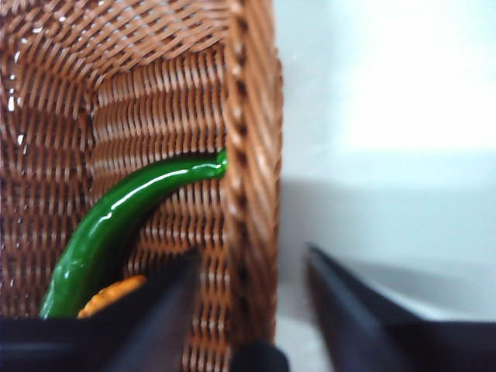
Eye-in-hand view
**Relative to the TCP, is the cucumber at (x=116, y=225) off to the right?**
No.

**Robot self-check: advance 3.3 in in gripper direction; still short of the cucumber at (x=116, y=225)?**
No.

